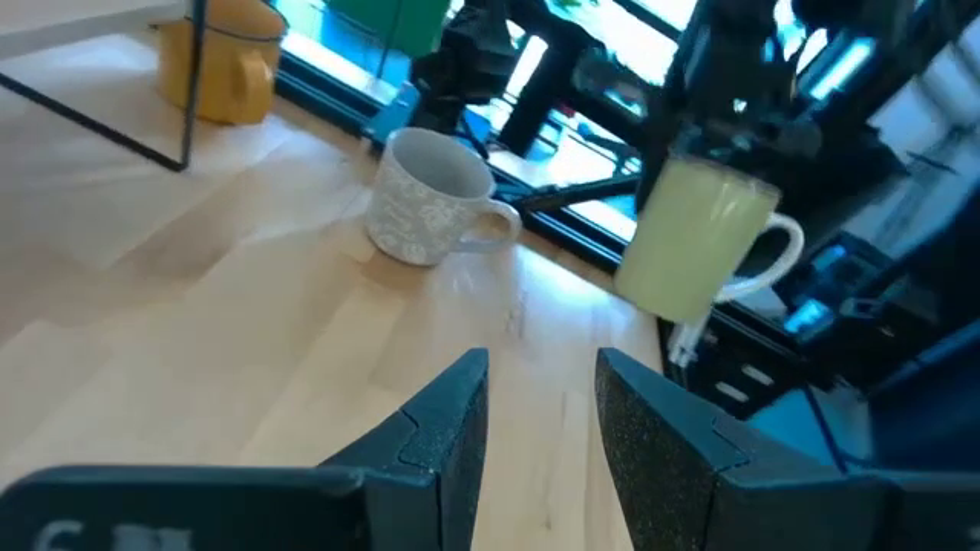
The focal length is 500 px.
> What is the fingertip distance to the mug seen at (447, 204)?
33.0 cm
